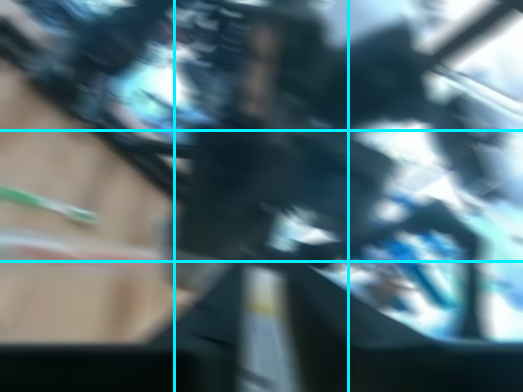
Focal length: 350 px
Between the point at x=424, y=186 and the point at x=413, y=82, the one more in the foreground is the point at x=413, y=82.
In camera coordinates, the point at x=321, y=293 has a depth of 0.08 metres.
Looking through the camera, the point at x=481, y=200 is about 4.59 metres away.
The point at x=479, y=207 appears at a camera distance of 4.59 metres.
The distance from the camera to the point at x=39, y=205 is 0.39 metres.
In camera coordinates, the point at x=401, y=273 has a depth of 4.58 metres.
